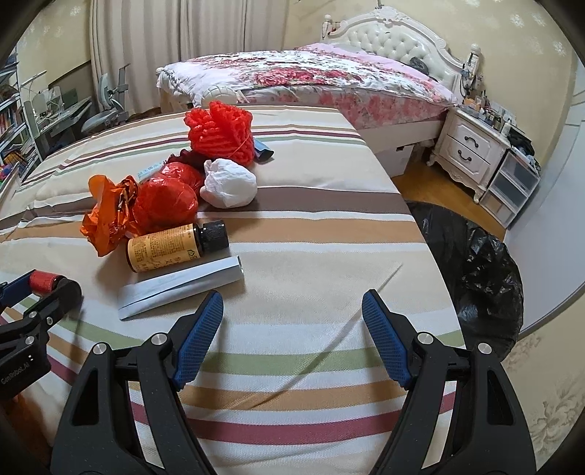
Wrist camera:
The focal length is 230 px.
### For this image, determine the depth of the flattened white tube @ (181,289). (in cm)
Around 11.6 cm.

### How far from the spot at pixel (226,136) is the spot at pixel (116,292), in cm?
Around 15.4 cm.

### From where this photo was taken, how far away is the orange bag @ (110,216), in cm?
Around 10.6 cm.

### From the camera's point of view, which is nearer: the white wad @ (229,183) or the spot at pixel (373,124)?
The white wad @ (229,183).

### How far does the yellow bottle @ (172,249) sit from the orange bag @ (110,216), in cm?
Around 4.9 cm.

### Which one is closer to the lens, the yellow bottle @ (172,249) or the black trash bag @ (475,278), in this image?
The yellow bottle.

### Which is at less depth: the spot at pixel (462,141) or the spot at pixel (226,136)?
The spot at pixel (226,136).

